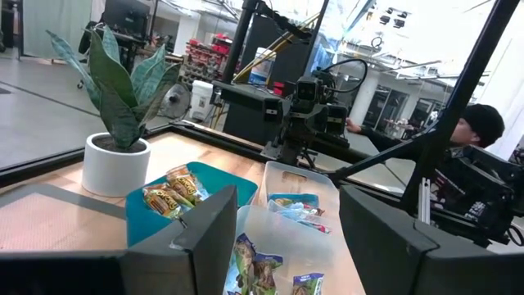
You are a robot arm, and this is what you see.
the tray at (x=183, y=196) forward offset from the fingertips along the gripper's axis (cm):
25
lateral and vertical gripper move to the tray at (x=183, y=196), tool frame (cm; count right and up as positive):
(-13, -14)
